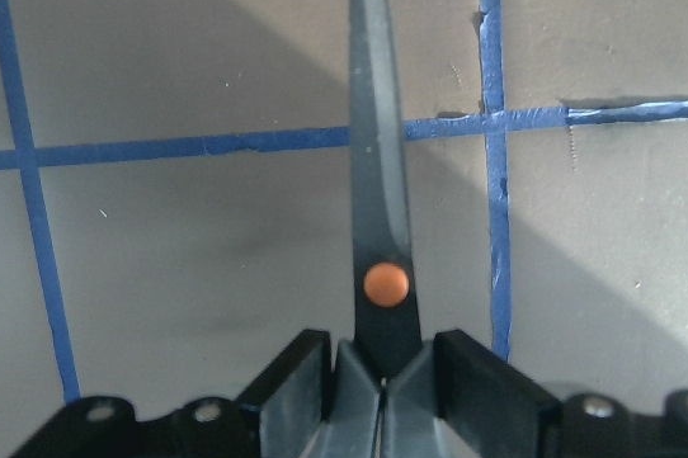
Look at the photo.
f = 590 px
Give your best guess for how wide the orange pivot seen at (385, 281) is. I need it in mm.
11
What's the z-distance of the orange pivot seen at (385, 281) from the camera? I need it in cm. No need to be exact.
14
